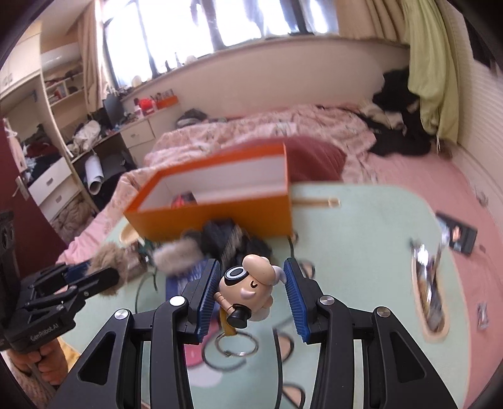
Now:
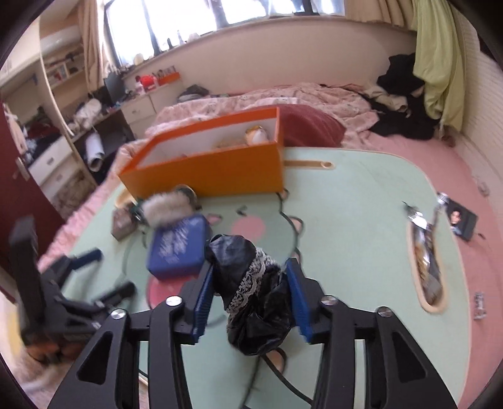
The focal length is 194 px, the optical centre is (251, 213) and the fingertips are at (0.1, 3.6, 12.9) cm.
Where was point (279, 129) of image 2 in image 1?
[286, 172]
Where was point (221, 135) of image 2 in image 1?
[226, 173]
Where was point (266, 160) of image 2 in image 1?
[276, 206]
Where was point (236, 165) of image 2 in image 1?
[245, 212]
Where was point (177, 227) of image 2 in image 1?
[190, 274]
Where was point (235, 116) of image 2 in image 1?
[240, 153]
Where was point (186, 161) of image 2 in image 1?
[194, 208]
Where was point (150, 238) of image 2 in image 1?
[162, 283]
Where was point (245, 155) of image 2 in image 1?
[254, 202]
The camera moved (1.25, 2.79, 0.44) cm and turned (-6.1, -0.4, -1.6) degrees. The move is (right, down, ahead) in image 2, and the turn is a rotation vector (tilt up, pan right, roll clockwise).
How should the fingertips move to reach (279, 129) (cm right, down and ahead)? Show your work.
Same point in image 1: (286, 172)
Lens distortion: too large to triangulate
Estimated depth: about 20.9 cm
Right of the camera: about 3.2 cm
Down from the camera: about -9.8 cm
Offset = (right, down, depth) - fingertips = (3.2, -9.8, 20.9) - (0.1, 3.6, 12.9) = (3.1, -13.4, 8.0) cm
Would closing now pinch that exact spot? no
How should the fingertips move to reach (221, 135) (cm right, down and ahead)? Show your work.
Same point in image 1: (226, 173)
Lens distortion: too large to triangulate
Estimated depth: about 30.5 cm
Right of the camera: about -5.1 cm
Down from the camera: about -13.1 cm
Offset = (right, down, depth) - fingertips = (-5.1, -13.1, 30.5) - (0.1, 3.6, 12.9) = (-5.2, -16.7, 17.6) cm
Would closing now pinch that exact spot? no
